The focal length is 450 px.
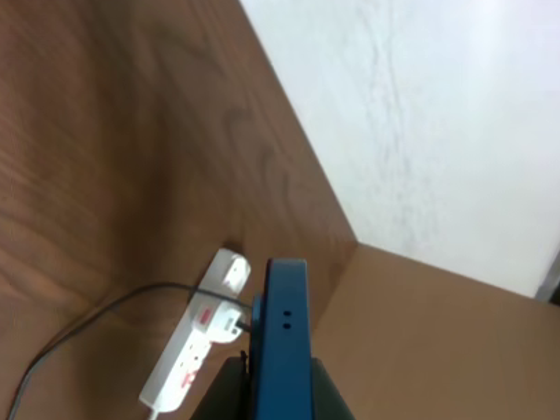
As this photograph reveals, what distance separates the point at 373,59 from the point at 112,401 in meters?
0.457

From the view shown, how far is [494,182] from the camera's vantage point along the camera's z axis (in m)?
0.545

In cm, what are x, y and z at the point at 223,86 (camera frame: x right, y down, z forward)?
(-6.1, -13.5, 49.1)

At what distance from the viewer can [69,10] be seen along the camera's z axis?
0.327m

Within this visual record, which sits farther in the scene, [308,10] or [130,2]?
[308,10]

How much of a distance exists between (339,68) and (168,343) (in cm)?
37.4

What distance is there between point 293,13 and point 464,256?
1.732 ft

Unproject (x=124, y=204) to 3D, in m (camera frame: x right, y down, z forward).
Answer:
(-0.146, -0.005, 0.419)

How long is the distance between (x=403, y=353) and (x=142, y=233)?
582 millimetres

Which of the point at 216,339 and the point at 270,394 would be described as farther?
the point at 216,339

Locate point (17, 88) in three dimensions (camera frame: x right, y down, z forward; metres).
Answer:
(-0.183, -0.084, 0.311)

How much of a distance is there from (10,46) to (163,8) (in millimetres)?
140

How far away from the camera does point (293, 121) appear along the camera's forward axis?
2.082 ft

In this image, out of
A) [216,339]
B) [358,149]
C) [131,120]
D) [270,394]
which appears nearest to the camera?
[270,394]

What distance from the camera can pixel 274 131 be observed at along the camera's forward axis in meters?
0.601

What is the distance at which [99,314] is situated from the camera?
0.429 meters

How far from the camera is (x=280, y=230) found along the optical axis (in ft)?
2.259

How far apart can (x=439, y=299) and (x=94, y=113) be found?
28.03 inches

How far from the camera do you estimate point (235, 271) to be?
0.561 m

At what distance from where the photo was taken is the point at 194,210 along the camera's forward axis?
20.00 inches

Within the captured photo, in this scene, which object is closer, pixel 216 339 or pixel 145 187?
pixel 145 187

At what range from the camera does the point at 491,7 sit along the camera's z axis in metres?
0.344

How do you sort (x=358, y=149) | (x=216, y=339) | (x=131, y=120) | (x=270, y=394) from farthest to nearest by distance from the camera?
(x=358, y=149) → (x=216, y=339) → (x=131, y=120) → (x=270, y=394)
